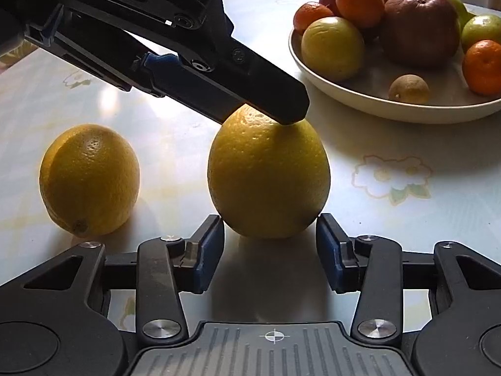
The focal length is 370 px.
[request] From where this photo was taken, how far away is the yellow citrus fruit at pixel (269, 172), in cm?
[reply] Roughly 12.3 centimetres.
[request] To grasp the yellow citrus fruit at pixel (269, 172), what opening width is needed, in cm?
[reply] Around 4.6 centimetres across.
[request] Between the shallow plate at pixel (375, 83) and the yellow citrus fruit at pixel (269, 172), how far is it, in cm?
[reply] Best guess: 16.6 centimetres.
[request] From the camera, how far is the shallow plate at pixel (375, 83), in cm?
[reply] The camera is 26.1 centimetres from the shallow plate at pixel (375, 83).
